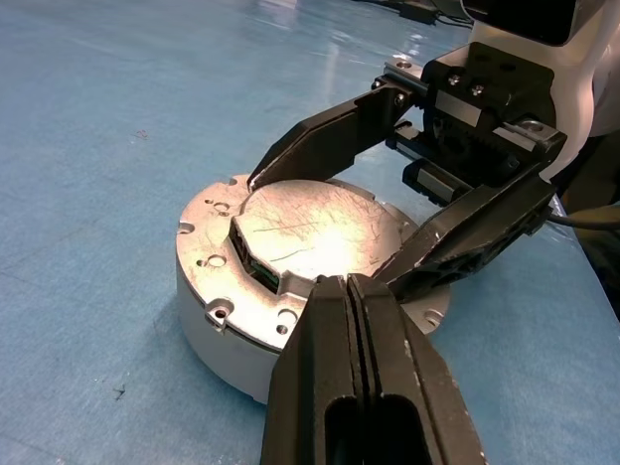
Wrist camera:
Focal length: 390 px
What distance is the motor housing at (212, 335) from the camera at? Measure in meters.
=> 0.105 meters from the camera.
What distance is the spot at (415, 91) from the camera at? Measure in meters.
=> 0.153 meters from the camera.
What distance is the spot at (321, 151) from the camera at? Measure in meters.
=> 0.152 meters from the camera.
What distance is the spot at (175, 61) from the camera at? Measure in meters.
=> 0.345 meters from the camera.
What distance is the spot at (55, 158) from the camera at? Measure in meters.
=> 0.202 meters from the camera.
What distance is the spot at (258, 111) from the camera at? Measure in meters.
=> 0.298 meters from the camera.
